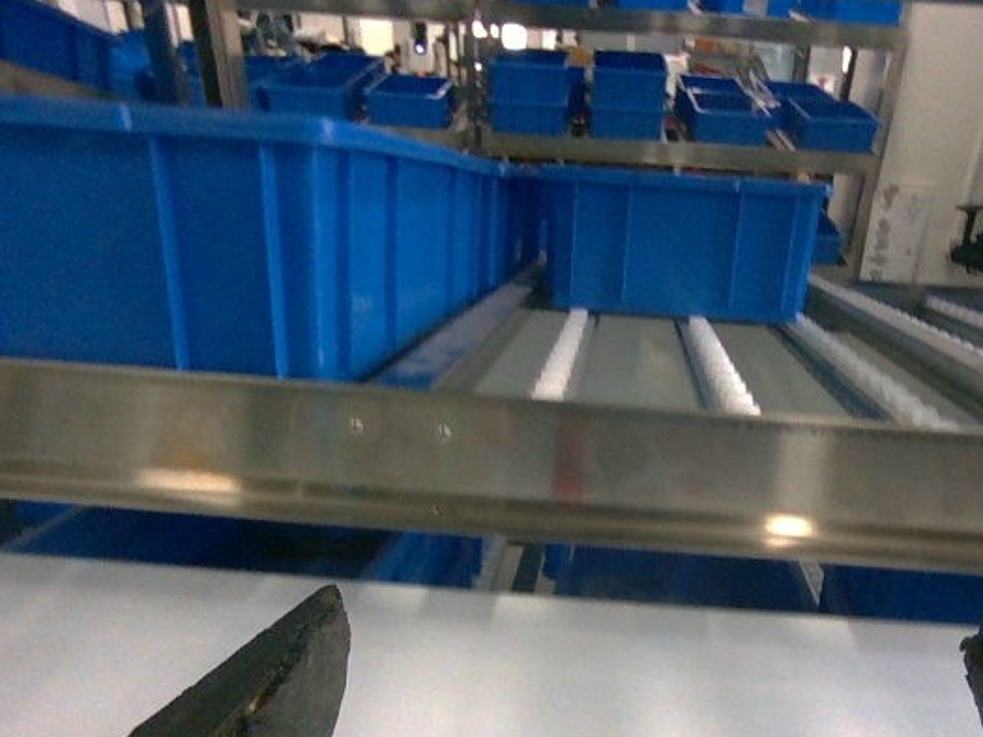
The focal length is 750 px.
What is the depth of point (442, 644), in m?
0.520
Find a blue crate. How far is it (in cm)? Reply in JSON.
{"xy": [643, 242], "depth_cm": 92.0}
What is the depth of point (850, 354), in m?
0.810
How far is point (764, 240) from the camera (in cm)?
92.1
